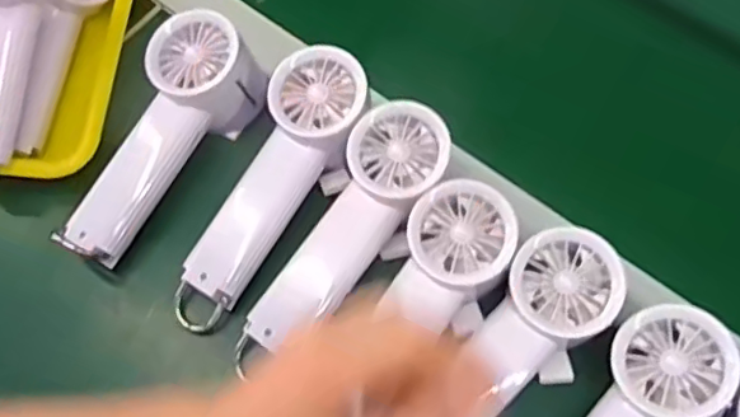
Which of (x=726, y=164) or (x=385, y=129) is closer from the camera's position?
(x=385, y=129)

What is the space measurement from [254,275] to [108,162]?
0.407 feet

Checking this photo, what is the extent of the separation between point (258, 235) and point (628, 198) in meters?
0.47

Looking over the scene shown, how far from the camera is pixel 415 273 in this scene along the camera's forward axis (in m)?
0.43

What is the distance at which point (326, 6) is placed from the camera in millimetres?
748

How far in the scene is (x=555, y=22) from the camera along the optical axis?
0.77 metres

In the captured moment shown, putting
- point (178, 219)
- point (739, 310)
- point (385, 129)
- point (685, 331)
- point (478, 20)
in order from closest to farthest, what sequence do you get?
point (685, 331)
point (385, 129)
point (178, 219)
point (739, 310)
point (478, 20)

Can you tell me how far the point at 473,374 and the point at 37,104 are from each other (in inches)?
13.64

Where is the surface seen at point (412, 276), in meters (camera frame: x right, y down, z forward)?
(0.026, 0.041, 0.430)

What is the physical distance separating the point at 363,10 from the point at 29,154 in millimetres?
397

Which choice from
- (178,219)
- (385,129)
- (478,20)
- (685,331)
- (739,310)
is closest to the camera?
(685,331)

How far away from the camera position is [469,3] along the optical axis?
0.77 meters

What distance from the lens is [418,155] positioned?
441 millimetres

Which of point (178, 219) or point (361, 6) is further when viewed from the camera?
point (361, 6)

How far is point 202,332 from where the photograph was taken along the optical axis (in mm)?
444

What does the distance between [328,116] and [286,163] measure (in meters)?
0.04

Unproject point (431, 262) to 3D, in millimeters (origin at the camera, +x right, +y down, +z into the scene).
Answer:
(36, 31, 413)

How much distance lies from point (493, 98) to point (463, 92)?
3.5cm

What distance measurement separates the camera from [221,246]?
1.480 ft

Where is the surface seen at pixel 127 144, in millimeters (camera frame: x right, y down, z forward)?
(-161, -43, 471)

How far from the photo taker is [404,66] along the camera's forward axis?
79.0cm

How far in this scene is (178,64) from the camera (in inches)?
18.36

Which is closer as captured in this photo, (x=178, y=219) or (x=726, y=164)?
(x=178, y=219)
